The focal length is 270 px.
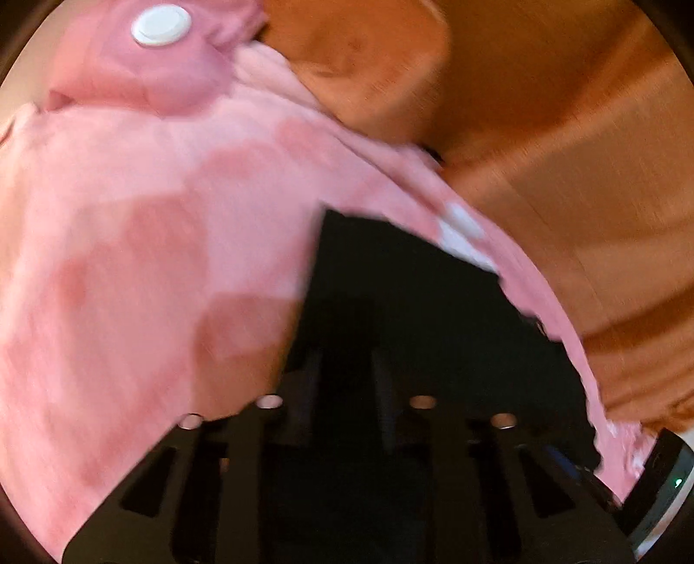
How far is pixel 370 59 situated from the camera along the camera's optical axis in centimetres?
14.5

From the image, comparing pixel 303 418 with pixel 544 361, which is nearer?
pixel 303 418

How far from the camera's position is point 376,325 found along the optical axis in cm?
14.3

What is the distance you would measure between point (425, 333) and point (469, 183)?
0.142m

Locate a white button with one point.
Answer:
(160, 24)

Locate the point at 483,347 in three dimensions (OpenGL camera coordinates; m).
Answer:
(0.098, -0.046, -0.170)

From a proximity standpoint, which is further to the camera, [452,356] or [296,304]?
[452,356]

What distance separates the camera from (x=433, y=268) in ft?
0.590

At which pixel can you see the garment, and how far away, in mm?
(416, 295), 163 mm

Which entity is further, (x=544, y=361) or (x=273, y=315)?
(x=544, y=361)

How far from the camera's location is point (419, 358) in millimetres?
146

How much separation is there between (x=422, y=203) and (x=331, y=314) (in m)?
0.133

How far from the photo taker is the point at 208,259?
118 mm

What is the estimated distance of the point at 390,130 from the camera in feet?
0.593

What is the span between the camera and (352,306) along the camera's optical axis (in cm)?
14.3

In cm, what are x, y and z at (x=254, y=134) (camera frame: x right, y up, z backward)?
(-6.4, 10.2, -15.4)

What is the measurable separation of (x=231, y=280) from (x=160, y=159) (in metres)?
0.096

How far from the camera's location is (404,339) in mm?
147

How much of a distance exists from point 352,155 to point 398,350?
0.141 meters
